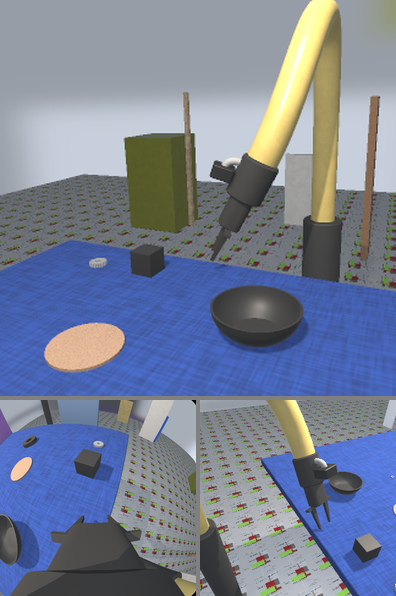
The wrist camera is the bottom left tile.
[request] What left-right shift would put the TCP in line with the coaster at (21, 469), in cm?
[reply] left: 24.5
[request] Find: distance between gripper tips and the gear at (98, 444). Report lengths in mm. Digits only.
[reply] 224
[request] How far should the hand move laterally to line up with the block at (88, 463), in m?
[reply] left: 0.015
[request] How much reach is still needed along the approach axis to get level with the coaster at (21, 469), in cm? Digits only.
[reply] 7.2
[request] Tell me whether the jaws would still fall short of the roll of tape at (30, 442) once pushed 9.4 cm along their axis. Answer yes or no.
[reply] yes
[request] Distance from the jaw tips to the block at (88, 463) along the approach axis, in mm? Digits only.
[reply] 29
